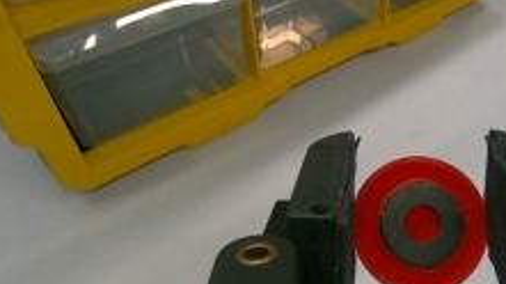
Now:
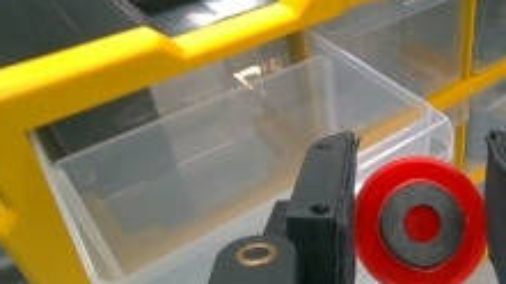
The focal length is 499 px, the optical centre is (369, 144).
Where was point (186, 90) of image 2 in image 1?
out of view
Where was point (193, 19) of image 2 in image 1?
out of view
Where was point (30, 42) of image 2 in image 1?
out of view
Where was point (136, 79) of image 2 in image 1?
out of view
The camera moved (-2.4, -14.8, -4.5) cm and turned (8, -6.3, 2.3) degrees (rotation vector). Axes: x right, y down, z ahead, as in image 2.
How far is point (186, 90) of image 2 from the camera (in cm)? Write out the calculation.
Match in image 1: out of view, so can't triangulate
Depth ≈ 21.6 cm
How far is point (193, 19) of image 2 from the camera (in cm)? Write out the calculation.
Match in image 1: out of view, so can't triangulate
Depth ≈ 21.9 cm
